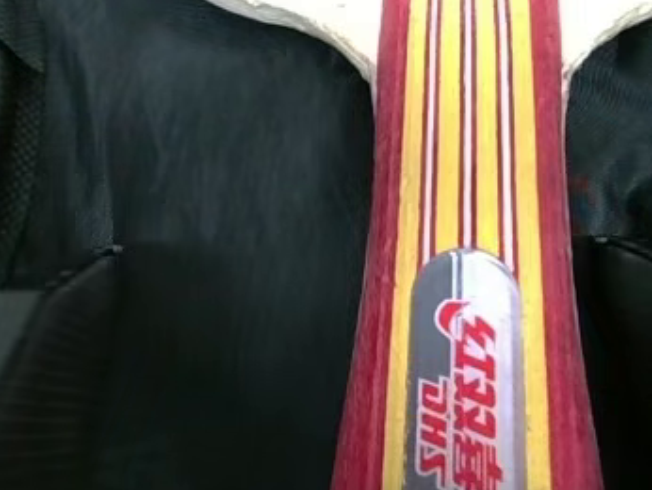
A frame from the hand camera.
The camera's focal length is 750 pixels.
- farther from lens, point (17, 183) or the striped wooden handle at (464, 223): point (17, 183)
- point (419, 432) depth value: 8.0 centimetres
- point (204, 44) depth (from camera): 12.6 centimetres
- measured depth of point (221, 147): 11.7 centimetres
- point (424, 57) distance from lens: 10.1 centimetres
